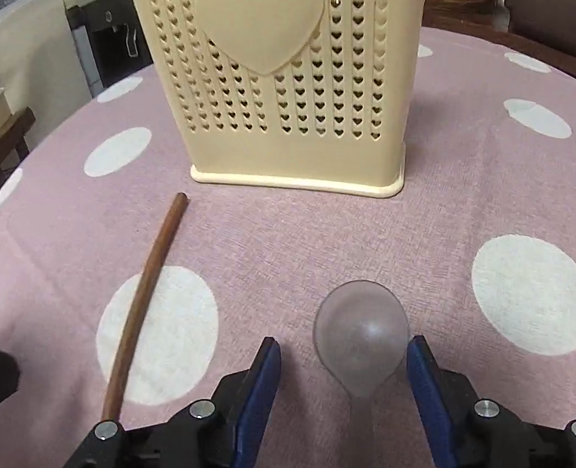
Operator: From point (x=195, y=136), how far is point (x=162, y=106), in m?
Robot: around 0.163 metres
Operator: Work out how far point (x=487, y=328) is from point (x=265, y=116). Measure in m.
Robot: around 0.143 metres
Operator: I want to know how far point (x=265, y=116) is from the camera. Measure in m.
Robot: around 0.162 metres
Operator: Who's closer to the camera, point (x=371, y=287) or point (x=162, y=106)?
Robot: point (x=371, y=287)
